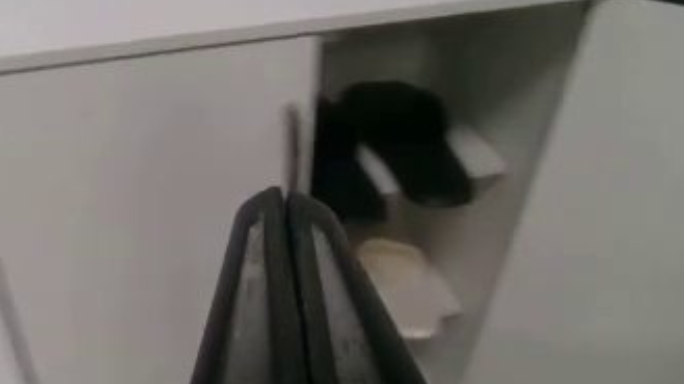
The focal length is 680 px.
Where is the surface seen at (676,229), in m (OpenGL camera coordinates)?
(0.282, -0.034, -0.643)

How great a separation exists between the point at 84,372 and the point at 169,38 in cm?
31.3

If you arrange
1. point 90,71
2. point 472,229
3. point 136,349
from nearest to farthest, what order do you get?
point 90,71
point 136,349
point 472,229

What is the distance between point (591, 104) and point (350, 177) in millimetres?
211

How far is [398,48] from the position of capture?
2.773ft

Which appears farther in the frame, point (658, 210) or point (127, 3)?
point (658, 210)

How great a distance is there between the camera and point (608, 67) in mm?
586

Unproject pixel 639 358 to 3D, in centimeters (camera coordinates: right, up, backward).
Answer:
(29.1, -16.7, -72.9)

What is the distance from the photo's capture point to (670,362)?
0.717 meters

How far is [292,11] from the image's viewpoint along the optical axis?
45.5 centimetres

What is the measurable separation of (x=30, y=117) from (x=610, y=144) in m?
0.465

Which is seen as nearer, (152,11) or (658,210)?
(152,11)

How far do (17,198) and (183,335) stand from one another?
20.9 cm

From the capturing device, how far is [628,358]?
2.412 ft

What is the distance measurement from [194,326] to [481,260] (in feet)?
1.163

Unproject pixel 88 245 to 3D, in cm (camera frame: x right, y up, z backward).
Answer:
(-18.7, -3.9, -48.4)

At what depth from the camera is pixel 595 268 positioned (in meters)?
0.693

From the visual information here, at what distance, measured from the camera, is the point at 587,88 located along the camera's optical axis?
599 millimetres

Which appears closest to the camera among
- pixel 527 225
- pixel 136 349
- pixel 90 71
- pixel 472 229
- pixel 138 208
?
pixel 90 71

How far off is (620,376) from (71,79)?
62.1 centimetres

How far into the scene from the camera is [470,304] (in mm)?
829

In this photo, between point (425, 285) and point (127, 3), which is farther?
point (425, 285)

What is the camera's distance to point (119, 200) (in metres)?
0.473
